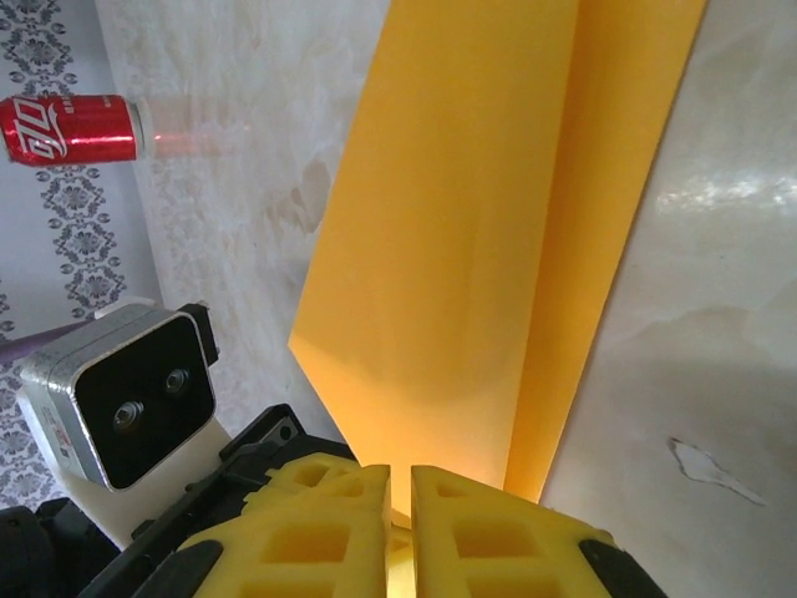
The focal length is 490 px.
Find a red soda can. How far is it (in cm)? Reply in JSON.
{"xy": [47, 130], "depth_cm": 44.7}
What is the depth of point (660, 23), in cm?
7.8
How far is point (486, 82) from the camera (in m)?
0.10
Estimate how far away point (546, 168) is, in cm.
9.6
